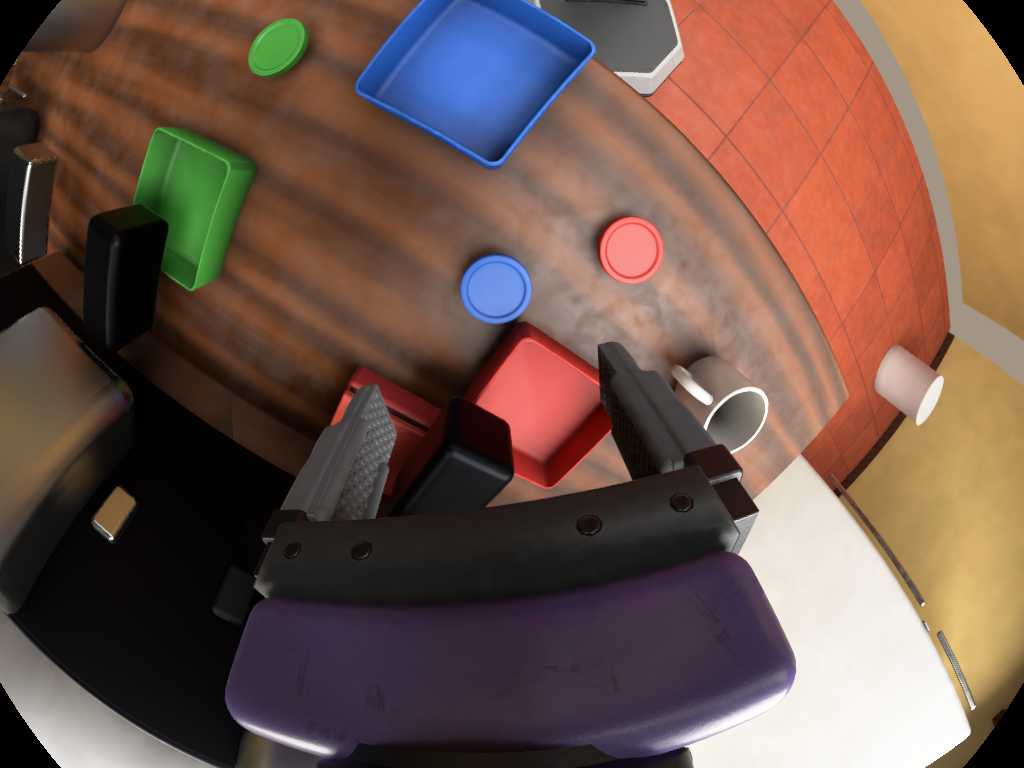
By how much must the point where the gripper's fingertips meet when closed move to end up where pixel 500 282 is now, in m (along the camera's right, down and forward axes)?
(0.000, -0.088, 0.135)

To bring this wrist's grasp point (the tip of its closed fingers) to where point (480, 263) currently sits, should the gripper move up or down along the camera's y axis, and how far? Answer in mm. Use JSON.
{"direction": "up", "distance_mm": 101}

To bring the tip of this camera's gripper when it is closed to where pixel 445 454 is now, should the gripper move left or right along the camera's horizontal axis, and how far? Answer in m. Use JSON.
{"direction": "left", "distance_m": 0.035}

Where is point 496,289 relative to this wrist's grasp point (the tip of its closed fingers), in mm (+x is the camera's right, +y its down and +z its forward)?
(-4, -82, 138)

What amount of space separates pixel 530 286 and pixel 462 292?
0.057 m

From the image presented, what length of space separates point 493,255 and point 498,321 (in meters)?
0.057

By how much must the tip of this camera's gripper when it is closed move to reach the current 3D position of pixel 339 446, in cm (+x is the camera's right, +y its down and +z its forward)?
(-4.9, 1.8, -4.3)

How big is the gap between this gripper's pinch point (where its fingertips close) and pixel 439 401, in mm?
218

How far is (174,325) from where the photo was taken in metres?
0.288

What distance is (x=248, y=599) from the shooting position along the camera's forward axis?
174 mm

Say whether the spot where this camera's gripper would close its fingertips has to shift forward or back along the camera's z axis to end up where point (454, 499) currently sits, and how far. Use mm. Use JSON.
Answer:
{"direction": "forward", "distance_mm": 98}

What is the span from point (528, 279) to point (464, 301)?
5.7 cm

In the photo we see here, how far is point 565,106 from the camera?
9.02 inches

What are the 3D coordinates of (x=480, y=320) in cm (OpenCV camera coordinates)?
(-2.7, -5.5, 30.3)

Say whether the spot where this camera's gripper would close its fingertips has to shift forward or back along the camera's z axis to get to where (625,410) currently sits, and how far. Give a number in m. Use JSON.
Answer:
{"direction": "back", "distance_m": 0.045}

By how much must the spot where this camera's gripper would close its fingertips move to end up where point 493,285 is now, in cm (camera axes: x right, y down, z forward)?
(-0.6, -8.5, 13.6)

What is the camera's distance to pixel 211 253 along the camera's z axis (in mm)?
232

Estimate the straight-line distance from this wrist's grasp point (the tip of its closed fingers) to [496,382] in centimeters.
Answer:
19.8

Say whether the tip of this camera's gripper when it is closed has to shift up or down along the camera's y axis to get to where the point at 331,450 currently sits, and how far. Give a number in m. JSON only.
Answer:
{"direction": "down", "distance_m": 0.019}

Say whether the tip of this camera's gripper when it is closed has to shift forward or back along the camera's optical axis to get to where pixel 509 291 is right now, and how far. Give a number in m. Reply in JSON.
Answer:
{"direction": "forward", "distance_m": 0.140}
